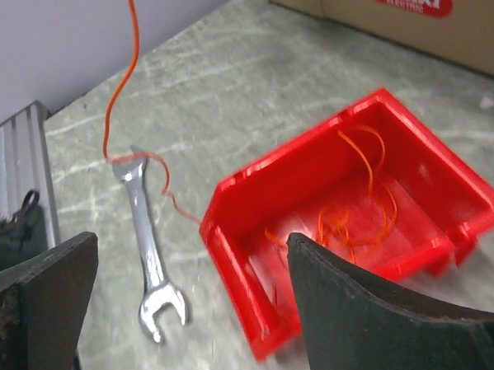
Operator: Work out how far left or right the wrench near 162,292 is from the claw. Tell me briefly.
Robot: Should be 3.3 centimeters left.
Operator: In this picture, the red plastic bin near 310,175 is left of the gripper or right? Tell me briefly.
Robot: The red plastic bin near 310,175? right.
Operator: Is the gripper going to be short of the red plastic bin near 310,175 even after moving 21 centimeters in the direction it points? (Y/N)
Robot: N.
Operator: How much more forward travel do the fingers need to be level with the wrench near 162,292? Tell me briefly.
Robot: That'd be 6.5 centimeters.
